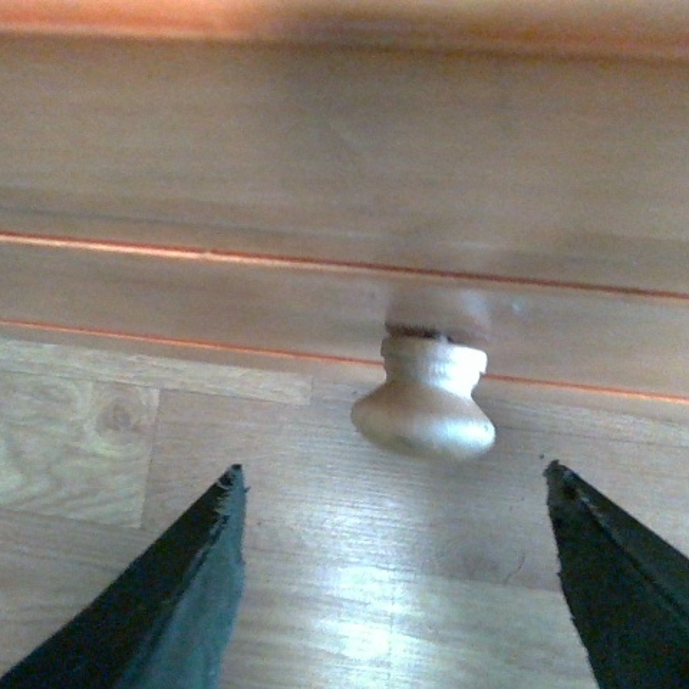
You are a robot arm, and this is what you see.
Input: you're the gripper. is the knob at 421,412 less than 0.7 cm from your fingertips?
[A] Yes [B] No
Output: [B] No
